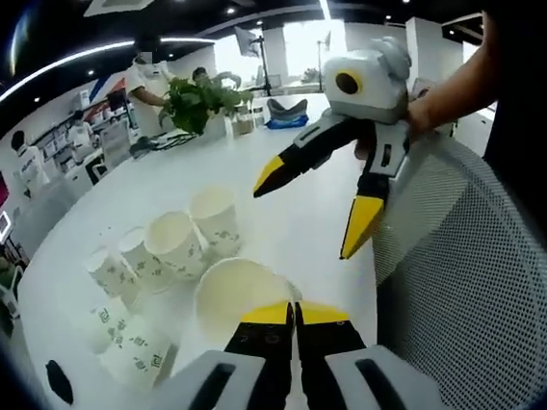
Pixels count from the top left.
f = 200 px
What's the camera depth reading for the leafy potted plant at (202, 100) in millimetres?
654 mm
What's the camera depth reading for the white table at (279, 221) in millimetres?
342 mm
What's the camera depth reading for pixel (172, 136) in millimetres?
1077 mm
